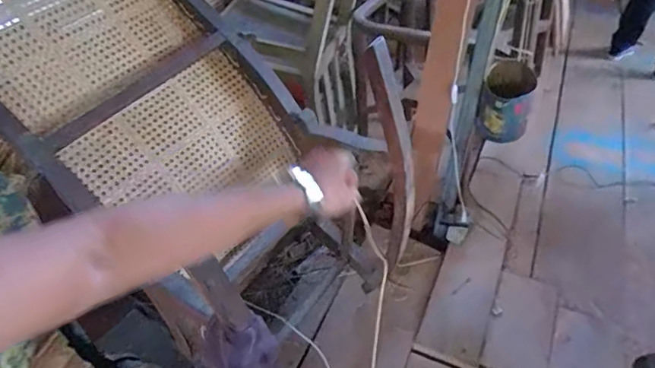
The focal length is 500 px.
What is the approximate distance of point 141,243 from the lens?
435 millimetres

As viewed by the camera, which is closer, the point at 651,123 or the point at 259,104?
the point at 259,104

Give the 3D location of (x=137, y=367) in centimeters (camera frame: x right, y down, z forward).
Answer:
(-57.4, 55.3, 151.0)

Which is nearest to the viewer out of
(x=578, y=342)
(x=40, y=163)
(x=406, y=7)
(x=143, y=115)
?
(x=40, y=163)

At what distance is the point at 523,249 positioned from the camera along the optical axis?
1.857 metres

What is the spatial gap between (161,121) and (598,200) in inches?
67.27

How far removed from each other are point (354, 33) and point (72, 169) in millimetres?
1209

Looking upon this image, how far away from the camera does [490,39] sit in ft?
4.709

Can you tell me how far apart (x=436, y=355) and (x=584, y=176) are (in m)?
1.113

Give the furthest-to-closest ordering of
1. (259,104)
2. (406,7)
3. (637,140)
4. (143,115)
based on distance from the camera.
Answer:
1. (406,7)
2. (637,140)
3. (259,104)
4. (143,115)

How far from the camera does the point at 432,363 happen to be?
152.1cm

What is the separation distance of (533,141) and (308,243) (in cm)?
115.9

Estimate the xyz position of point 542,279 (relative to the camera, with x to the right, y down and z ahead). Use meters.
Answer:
(0.748, 0.331, 1.740)

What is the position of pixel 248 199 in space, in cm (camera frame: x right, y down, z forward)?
(-8.3, 1.6, 52.6)

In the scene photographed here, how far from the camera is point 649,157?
2257mm

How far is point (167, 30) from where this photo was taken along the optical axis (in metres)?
1.308

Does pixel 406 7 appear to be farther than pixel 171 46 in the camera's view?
Yes

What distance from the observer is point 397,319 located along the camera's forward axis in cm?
164.2

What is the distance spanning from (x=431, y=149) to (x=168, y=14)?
0.978 m

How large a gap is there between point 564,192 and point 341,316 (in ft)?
3.672

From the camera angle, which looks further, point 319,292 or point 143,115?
point 319,292

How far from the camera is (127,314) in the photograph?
138.9cm

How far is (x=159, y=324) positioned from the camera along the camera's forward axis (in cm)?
143.8
